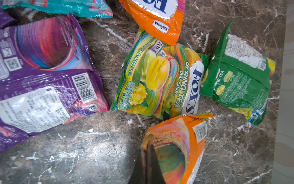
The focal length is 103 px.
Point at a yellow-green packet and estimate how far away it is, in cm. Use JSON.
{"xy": [159, 79], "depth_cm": 15.1}
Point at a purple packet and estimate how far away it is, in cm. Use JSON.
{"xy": [40, 98], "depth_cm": 11.9}
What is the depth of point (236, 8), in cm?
22.7
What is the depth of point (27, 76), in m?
0.11
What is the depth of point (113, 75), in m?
0.17
